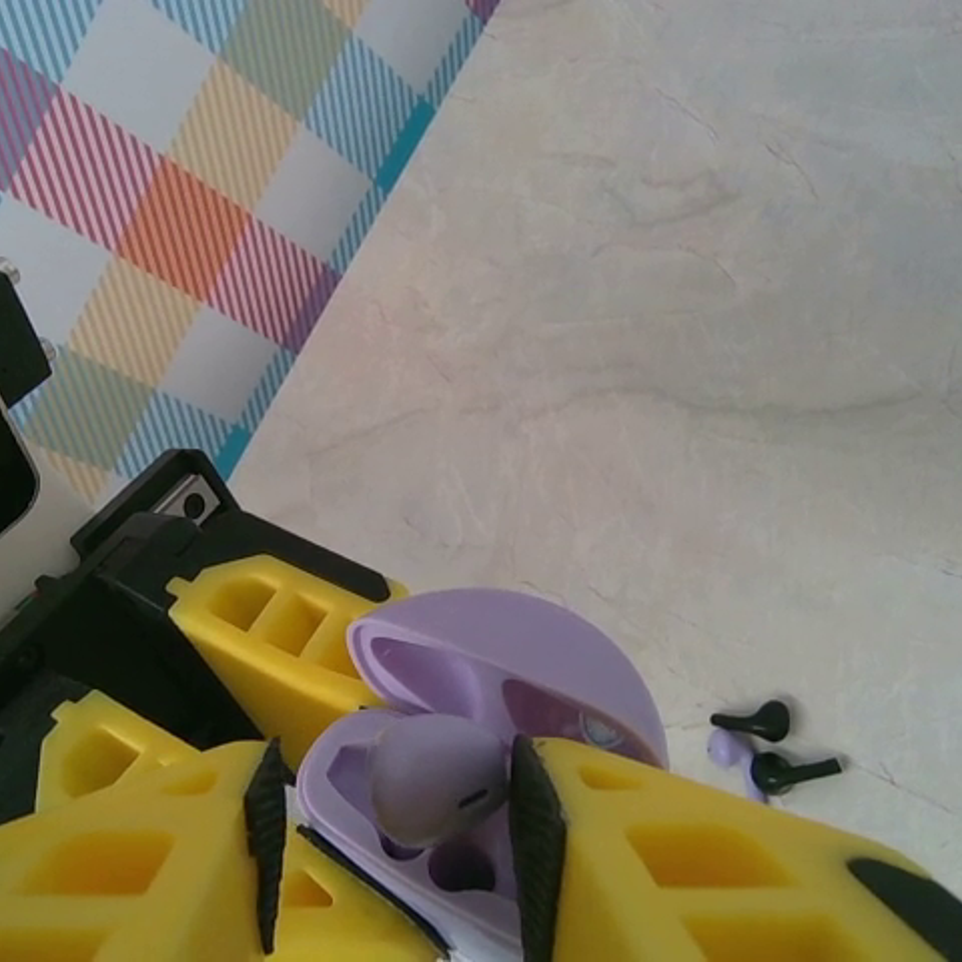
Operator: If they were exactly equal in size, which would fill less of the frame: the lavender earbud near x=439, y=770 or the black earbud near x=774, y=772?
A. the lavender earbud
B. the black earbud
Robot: B. the black earbud
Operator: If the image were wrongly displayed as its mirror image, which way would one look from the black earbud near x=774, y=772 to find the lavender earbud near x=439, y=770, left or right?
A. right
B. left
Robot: A. right
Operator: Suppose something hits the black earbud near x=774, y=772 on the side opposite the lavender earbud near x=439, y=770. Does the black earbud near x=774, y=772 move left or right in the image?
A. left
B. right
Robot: A. left
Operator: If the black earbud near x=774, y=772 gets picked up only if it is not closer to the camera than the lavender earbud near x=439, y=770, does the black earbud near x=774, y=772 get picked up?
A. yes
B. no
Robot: A. yes
